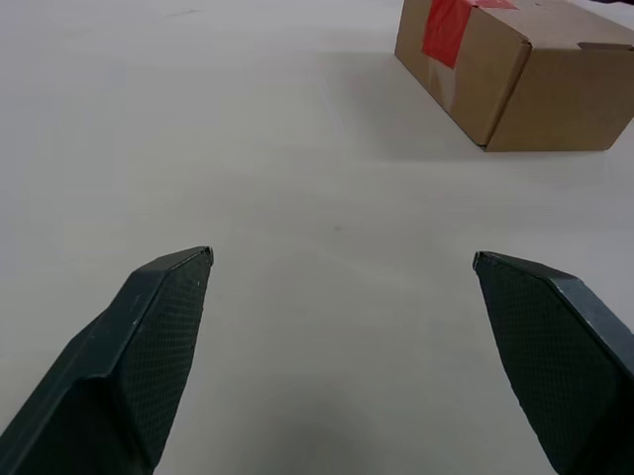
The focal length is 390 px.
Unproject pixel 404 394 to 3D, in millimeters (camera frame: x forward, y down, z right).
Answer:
(99, 40, 22)

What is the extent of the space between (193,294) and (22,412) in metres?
0.039

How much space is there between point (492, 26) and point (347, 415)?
0.677 ft

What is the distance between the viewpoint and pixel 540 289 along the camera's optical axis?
0.073 metres

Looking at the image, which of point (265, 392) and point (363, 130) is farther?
point (363, 130)

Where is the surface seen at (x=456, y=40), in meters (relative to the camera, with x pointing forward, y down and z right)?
(0.230, -0.119, 0.083)

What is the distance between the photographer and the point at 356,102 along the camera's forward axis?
235 mm

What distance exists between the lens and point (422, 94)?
254mm

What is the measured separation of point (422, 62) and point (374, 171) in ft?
0.417

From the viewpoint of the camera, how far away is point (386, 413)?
9.6 cm

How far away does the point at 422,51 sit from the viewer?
263 millimetres

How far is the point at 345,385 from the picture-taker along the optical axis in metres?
0.102

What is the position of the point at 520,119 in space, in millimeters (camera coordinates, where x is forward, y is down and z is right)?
(203, -63, 107)

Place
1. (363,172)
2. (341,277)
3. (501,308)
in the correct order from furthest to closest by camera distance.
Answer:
(363,172) > (341,277) > (501,308)

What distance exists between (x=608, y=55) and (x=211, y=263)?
8.37 inches

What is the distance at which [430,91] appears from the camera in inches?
10.13

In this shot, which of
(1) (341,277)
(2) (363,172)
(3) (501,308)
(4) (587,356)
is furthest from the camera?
(2) (363,172)

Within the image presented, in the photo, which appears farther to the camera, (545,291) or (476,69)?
(476,69)

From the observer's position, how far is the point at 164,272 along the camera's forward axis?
0.073 meters

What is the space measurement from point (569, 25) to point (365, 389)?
0.225 m

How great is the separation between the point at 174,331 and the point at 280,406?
0.111ft

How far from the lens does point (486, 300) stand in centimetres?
9.7

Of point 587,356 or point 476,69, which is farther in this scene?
point 476,69
